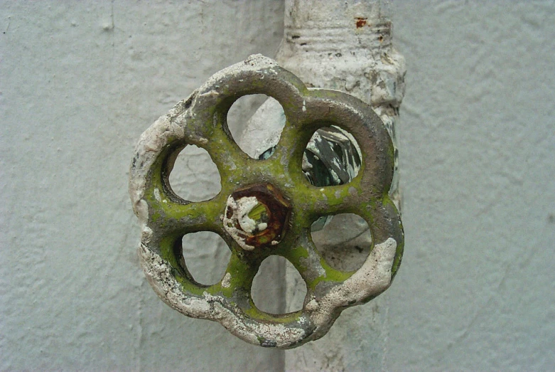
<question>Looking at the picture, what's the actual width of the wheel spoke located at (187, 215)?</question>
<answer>0.6 centimetres</answer>
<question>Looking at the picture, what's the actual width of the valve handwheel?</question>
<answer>6.0 centimetres</answer>
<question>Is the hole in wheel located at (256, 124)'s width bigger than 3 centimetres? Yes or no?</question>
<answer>no</answer>
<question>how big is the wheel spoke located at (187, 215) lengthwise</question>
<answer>1.6 centimetres</answer>
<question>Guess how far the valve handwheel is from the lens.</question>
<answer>20.1 centimetres</answer>
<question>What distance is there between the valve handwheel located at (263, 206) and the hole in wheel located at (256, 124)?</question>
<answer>4.6 centimetres</answer>
